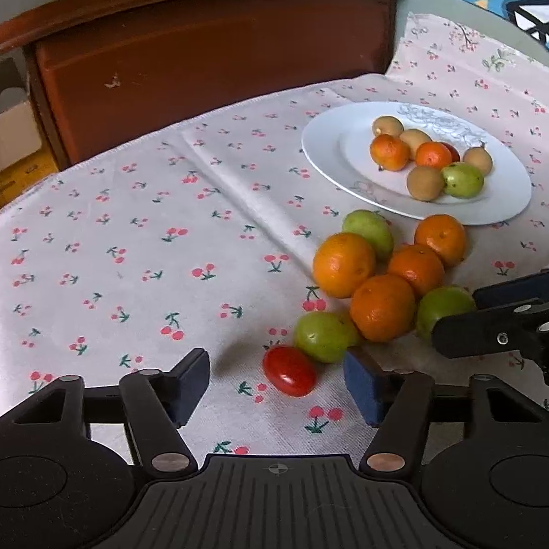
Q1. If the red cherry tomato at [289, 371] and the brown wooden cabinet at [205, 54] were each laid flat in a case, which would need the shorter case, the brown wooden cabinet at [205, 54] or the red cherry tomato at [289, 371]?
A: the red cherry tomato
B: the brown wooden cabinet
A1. A

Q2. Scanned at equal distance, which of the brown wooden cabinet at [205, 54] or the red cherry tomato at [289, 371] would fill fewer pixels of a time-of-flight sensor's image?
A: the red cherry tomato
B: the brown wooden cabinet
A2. A

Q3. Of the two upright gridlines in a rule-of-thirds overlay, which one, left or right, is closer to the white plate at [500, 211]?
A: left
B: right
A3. B

